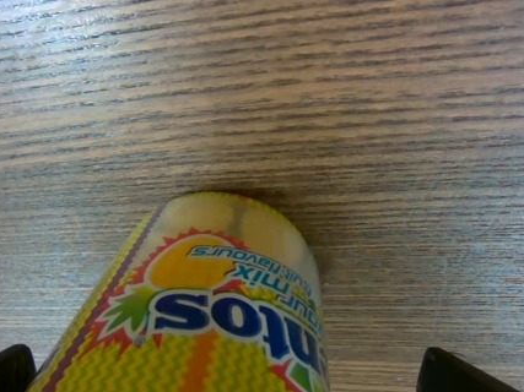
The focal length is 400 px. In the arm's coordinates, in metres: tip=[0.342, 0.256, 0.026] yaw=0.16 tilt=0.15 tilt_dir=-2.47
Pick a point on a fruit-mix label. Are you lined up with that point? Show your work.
Fruit-mix label: pixel (205, 320)
Going straight down, the gripper lands at: (241, 275)
Offset right in the image ≈ -0.001 m
Offset up in the image ≈ 0.030 m (measured parallel to the ground, though from here the point appears below the landing spot)
Image right, in the arm's axes = (cos(yaw), sin(yaw)) = (cos(0.16), sin(0.16)) = (0.987, 0.159)
Image up, in the arm's axes = (-sin(yaw), cos(yaw)) = (-0.159, 0.987)
Move = offset right × image right + offset up × image up = -0.001 × (0.987, 0.159) + 0.030 × (-0.159, 0.987) = (-0.006, 0.029) m
Target = tip + move = (0.342, 0.256) + (-0.006, 0.029) = (0.336, 0.285) m
Distance to move = √((-0.006)² + 0.029²) = 0.030 m
Lined up (within 0.02 m)? 0.030 ≥ 0.02, so no
